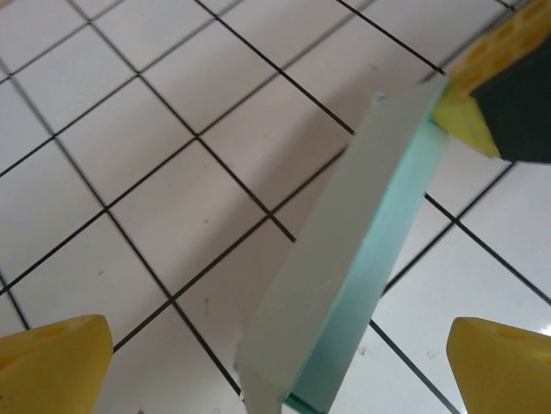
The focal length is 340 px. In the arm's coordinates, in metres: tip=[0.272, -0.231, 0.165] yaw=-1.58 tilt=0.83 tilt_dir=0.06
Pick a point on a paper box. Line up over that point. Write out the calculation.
Paper box: at (345, 276)
Spot straight below the gripper: (284, 334)
Gap right in the picture: about 0.022 m
Gap up in the picture: about 0.019 m
Picture right, in the arm's axes = (cos(yaw), sin(yaw)) = (cos(-1.58), sin(-1.58)) = (-0.009, -1.000)
Picture up, in the arm's axes = (-sin(yaw), cos(yaw)) = (1.000, -0.009)
Move = gap right * picture right + gap up * picture up = 0.022 * (-0.009, -1.000) + 0.019 * (1.000, -0.009) = (0.019, -0.022) m
Goal = tip + move = (0.272, -0.231) + (0.019, -0.022) = (0.291, -0.253) m
Distance to move = sqrt(0.019^2 + (-0.022)^2) = 0.029 m
Lined up before the move (within 0.02 m)? 0.029 >= 0.02, so no
